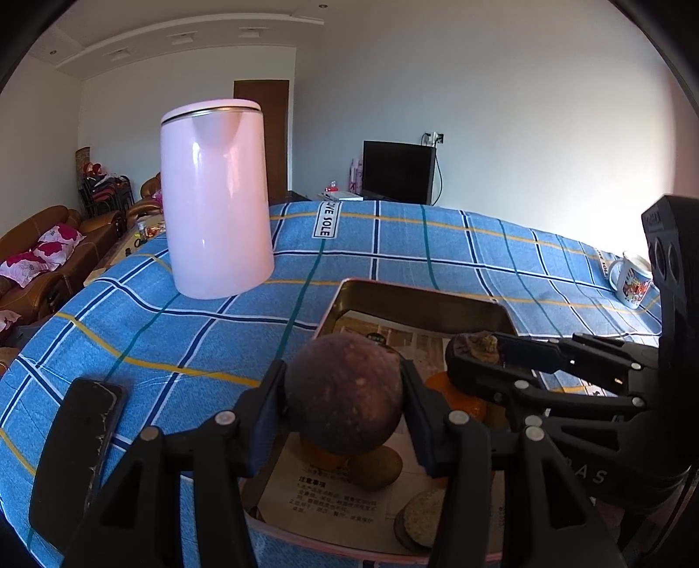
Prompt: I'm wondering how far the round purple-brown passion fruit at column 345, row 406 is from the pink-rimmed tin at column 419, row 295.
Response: 16.5 cm

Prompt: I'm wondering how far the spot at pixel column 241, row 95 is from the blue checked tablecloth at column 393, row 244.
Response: 426.0 cm

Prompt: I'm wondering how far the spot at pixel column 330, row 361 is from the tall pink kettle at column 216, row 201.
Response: 22.6 cm

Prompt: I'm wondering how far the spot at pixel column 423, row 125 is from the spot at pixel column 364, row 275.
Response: 178.1 cm

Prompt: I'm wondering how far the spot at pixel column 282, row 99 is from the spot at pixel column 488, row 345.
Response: 460.5 cm

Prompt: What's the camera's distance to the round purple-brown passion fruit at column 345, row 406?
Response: 7.8 cm

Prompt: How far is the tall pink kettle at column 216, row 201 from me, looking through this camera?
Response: 23.4 cm

